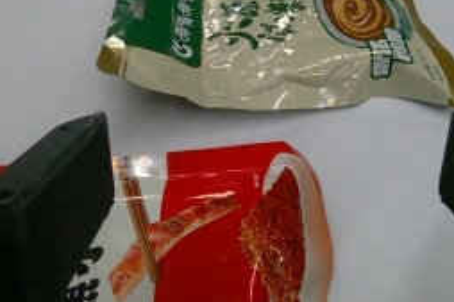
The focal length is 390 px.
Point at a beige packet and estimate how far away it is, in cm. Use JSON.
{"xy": [272, 36], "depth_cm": 21.1}
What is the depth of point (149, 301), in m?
0.126
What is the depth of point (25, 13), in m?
0.237
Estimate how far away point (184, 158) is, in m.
0.164
